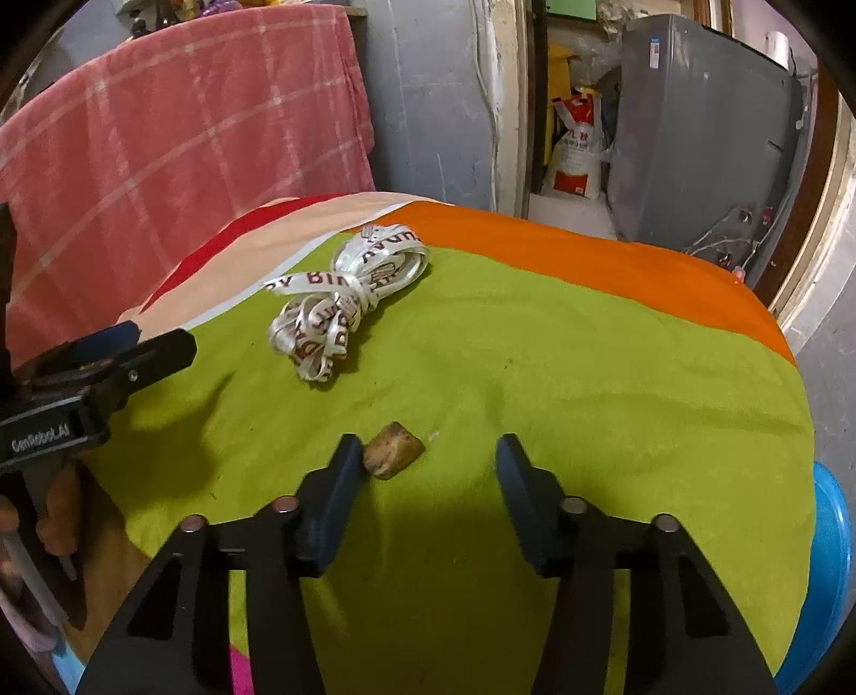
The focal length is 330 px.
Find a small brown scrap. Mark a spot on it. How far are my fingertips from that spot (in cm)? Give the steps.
Where the fingertips would meet: at (427, 446), depth ≈ 12.9 cm
Small brown scrap: at (394, 447), depth ≈ 11.5 cm
Ahead = object depth − fingertip depth = 11.5 − 12.9 = -1.4 cm
Right of the fingertips ≈ -1.2 cm
Down from the fingertips ≈ -0.4 cm
Straight-line distance = √(ahead² + right² + down²) = √((-1.4)² + (-1.2)² + (-0.4)²) = 1.9 cm
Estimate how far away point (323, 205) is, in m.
0.249
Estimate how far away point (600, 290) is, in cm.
15.6
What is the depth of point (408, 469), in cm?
11.6
